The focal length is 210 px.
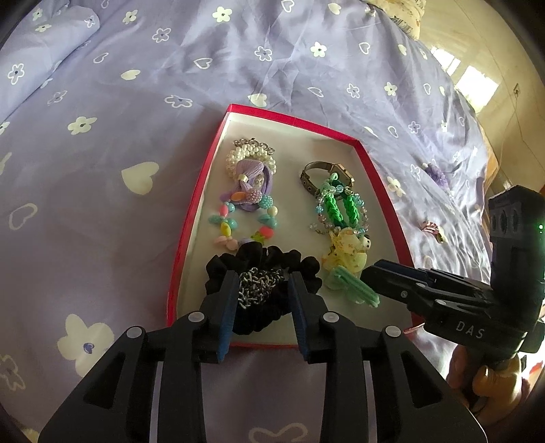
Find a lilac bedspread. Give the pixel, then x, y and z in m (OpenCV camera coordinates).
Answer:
[102,136], at (-0.193, -0.099, 0.167)

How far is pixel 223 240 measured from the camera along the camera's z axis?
0.16 metres

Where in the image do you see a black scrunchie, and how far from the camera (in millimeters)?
(262, 265), 147 millimeters

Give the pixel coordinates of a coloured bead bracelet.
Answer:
(238, 224)

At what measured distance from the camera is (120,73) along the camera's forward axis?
231 millimetres

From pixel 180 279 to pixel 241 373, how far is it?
70 mm

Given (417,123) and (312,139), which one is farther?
(417,123)

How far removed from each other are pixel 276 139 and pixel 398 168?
25.6 cm

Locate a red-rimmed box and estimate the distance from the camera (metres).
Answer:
(190, 224), 0.142 metres

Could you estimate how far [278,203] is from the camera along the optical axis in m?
0.20

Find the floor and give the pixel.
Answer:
[494, 102]

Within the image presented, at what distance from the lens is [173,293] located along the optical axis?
0.11 m

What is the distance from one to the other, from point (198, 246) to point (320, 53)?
1.683 feet

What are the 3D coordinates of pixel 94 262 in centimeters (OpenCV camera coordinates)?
(-12.6, 2.9, 10.7)

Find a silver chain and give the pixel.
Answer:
(258, 288)

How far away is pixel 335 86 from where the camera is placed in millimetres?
422

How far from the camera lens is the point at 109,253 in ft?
0.38

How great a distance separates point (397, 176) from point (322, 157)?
6.82 inches

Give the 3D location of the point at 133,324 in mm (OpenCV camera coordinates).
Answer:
(-87, 65, 99)

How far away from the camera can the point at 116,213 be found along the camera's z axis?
13.5 centimetres

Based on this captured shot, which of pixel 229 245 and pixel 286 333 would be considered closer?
pixel 286 333

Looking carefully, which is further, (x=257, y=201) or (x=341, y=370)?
(x=257, y=201)

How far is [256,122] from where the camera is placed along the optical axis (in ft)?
0.92
